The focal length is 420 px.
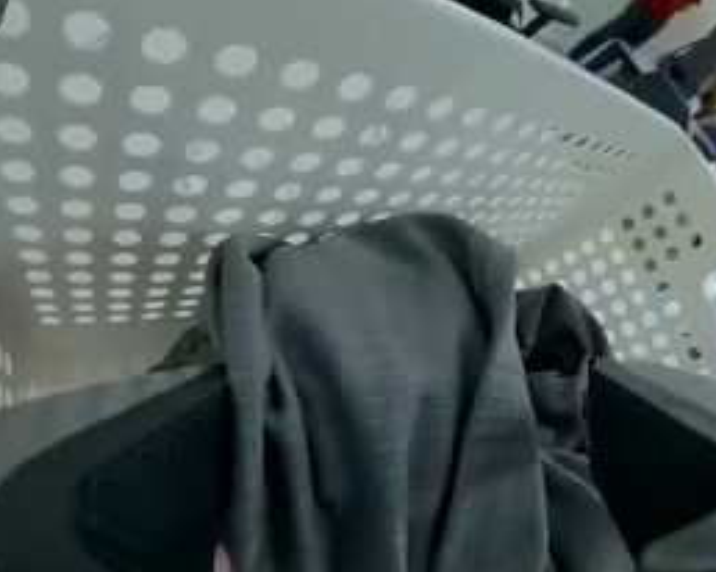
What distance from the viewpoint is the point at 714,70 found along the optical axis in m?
2.224

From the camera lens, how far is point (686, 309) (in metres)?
0.225

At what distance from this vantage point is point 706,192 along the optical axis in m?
0.196

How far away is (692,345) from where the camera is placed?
22.7 centimetres

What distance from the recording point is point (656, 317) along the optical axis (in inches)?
9.60

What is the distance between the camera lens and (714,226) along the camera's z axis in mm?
198

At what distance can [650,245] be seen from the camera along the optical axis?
0.235 metres

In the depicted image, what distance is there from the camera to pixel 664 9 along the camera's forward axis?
224.6cm

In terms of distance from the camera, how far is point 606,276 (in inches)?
10.63
